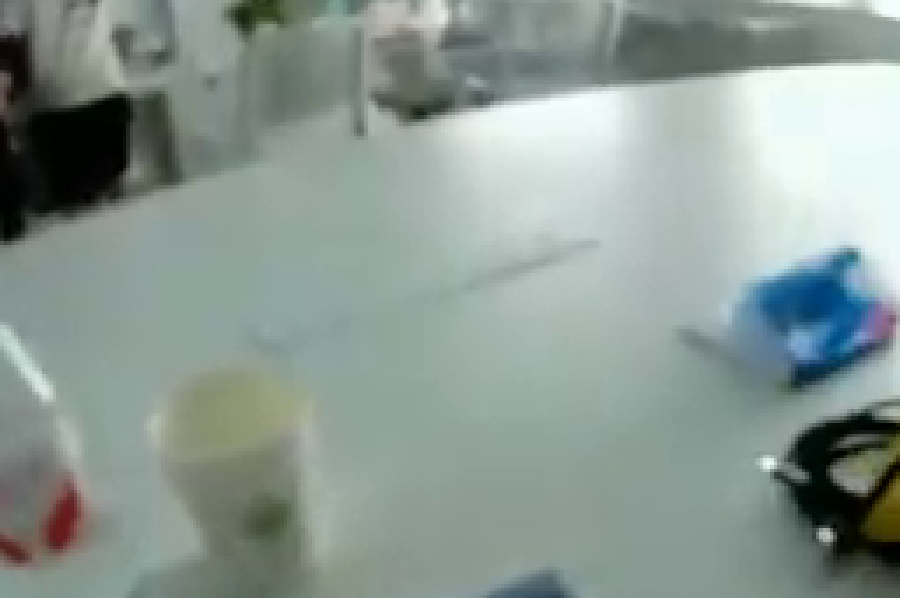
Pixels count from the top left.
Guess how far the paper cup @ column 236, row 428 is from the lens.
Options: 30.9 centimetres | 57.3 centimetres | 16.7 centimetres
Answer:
30.9 centimetres
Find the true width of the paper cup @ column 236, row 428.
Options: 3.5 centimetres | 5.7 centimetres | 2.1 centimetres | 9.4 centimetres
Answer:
5.7 centimetres
